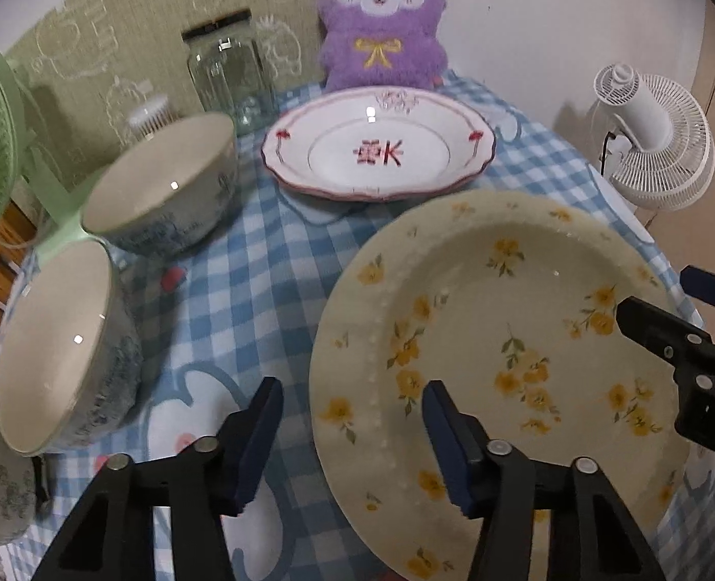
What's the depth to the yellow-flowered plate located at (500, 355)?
That's 0.14 m.
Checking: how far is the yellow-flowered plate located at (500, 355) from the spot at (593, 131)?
It's about 0.76 m.
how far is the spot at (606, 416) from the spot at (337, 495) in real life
0.14 m or so.
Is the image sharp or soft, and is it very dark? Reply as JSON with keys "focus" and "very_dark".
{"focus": "soft", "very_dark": false}
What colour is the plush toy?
Purple
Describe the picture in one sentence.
Black gripper fingers reach over a table with a checked cloth that holds plates, bowls, a glass jar and a plush toy, with fans nearby.
